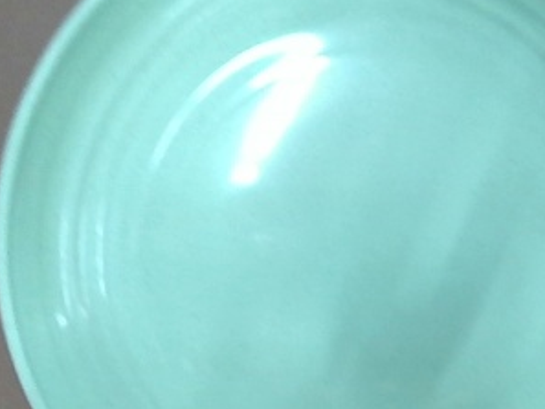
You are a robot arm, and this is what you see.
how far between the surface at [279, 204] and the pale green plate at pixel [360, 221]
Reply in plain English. Straight-line distance, the surface at [279, 204] to the pale green plate at pixel [360, 221]: 2.4 centimetres.
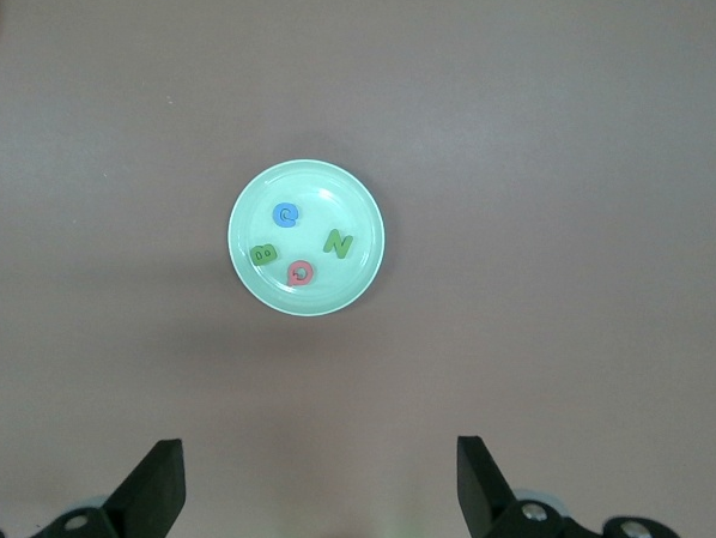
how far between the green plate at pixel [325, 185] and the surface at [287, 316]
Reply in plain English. Straight-line distance, the green plate at pixel [325, 185] to the surface at [287, 316]: 18.4 centimetres.
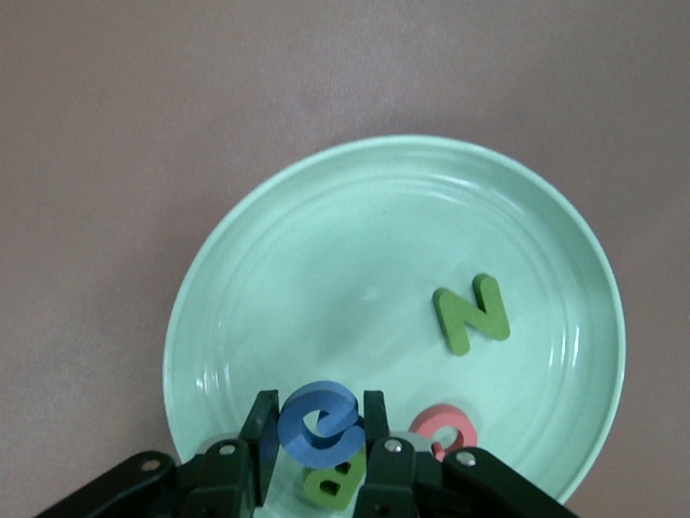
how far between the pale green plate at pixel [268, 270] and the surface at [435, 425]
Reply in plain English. Straight-line distance, the pale green plate at pixel [268, 270] to the surface at [435, 425]: 10.9 centimetres.
